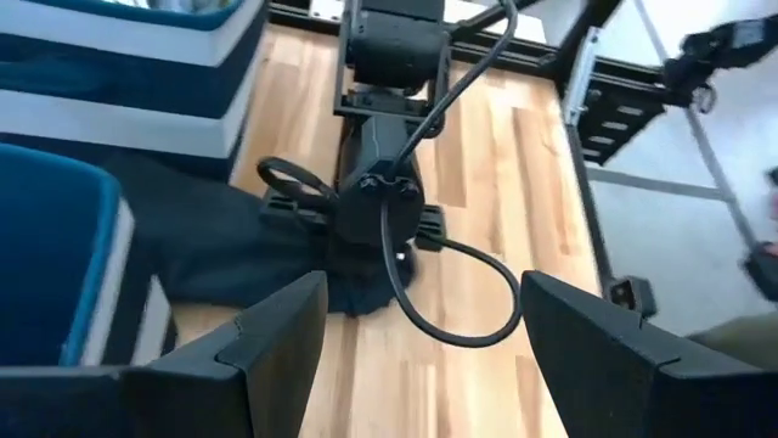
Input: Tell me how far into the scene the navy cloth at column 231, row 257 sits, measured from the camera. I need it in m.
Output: 0.381
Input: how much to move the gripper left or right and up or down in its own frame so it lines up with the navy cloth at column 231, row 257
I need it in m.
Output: left: 0.167; down: 0.107
